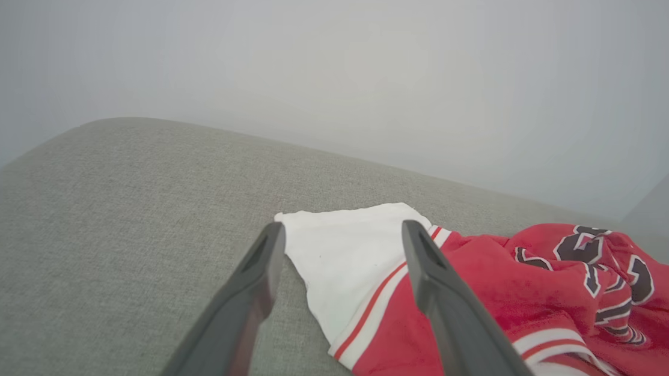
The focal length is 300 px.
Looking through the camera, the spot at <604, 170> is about fifty-five centimetres away.
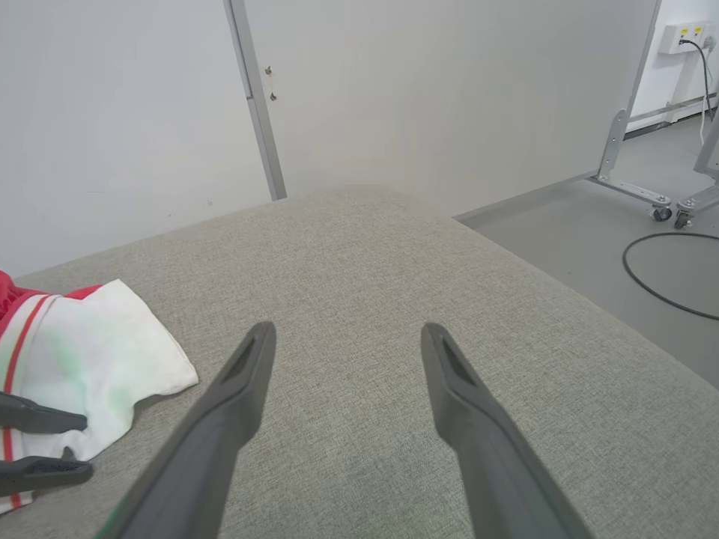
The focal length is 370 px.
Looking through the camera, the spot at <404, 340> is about twenty-five centimetres away.
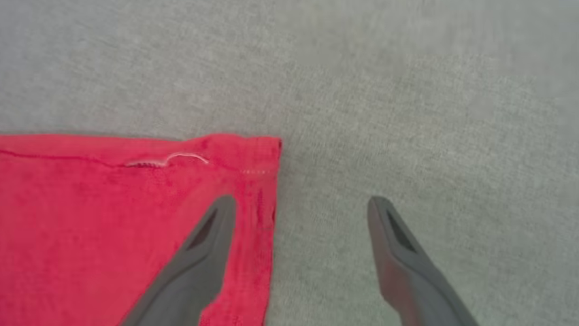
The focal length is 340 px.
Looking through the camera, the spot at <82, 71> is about nineteen centimetres away.
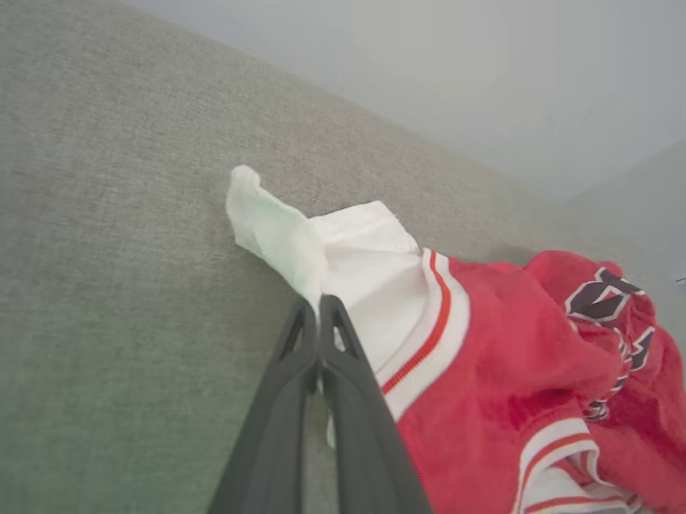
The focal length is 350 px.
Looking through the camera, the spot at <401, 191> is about twenty-eight centimetres away.
